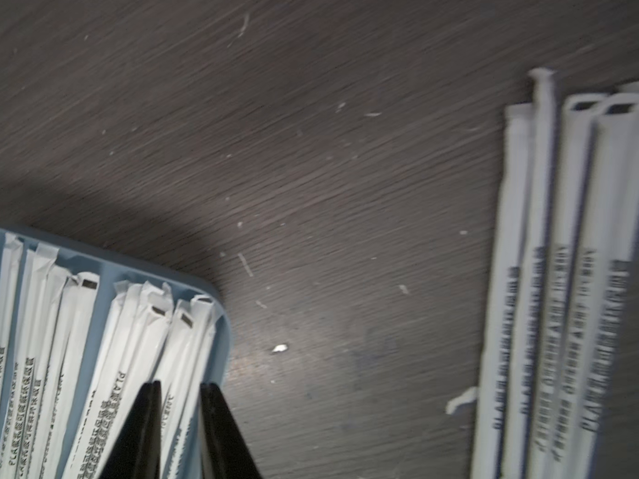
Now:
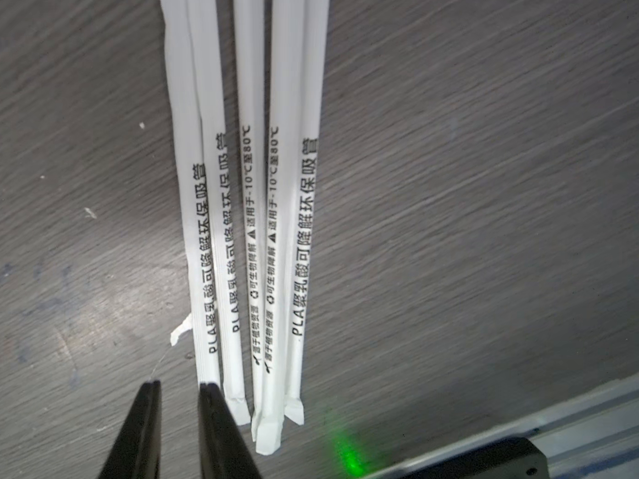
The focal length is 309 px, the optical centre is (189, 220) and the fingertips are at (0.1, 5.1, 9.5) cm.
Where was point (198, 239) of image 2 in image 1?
[502, 324]
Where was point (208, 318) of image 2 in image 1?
[498, 395]
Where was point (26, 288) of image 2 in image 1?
[333, 338]
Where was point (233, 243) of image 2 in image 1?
[536, 332]
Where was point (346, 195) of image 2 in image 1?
out of view
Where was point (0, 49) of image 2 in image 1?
[371, 174]
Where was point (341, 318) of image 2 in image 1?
out of view
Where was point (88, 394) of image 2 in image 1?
[357, 442]
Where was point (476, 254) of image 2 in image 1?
out of view
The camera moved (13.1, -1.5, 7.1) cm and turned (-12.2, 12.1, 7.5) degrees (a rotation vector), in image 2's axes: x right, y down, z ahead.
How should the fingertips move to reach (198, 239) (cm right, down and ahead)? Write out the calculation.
In image 1: (502, 324)
Lens distortion: small
Corrected for the turn = (502, 324) rotated by (12.2, -12.1, -7.5) degrees = (390, 214)
Parallax in x = 390 - 198 = 192 px
Pixels from centre = 390 - 189 = 201 px
Depth = (focal length * move right - pixels from centre * move ahead) / parallax = (309 * 13.1 - 201 * 7.1) / 192 = (4047.9 - 1427.1) / 192 = 2620.8 / 192 = 13.7 cm
Right of the camera = (x - centre x) * depth / focal length = (198 - 189) * 13.7 / 309 = 0.4 cm
Down from the camera = (y - centre y) * depth / focal length = (239 - 220) * 13.7 / 309 = 0.8 cm
From the fingertips = (right, down, depth) - fingertips = (0.4, 0.8, 13.7) - (0.1, 5.1, 9.5) = (0.3, -4.3, 4.2) cm
Between the fingers? no
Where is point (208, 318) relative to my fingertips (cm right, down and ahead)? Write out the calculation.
In image 1: (498, 395)
Lens distortion: small
Corrected for the turn = (498, 395) rotated by (12.2, -12.1, -7.5) degrees = (385, 269)
Parallax in x = 385 - 208 = 177 px
Pixels from centre = 385 - 189 = 196 px
Depth = (focal length * move right - pixels from centre * move ahead) / parallax = (309 * 13.1 - 196 * 7.1) / 177 = (4047.9 - 1391.6) / 177 = 2656.3 / 177 = 15.0 cm
Right of the camera ≈ 0.9 cm
Down from the camera ≈ 4.4 cm
From the fingertips = (right, down, depth) - fingertips = (0.9, 4.4, 15.0) - (0.1, 5.1, 9.5) = (0.8, -0.7, 5.5) cm
Between the fingers? no
